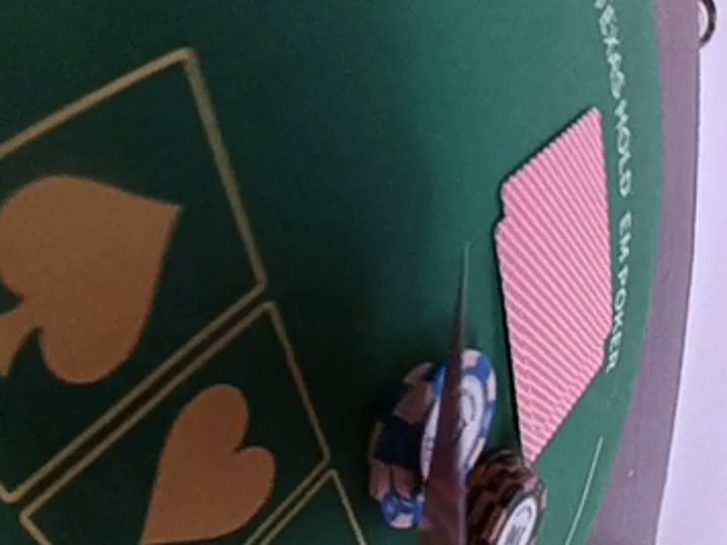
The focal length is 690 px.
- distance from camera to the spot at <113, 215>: 9.0 cm
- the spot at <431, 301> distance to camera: 15.8 cm
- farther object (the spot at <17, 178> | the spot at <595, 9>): the spot at <595, 9>
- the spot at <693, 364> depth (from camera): 48.4 cm
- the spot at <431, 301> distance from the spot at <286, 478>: 5.3 cm
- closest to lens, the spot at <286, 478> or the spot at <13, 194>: the spot at <13, 194>
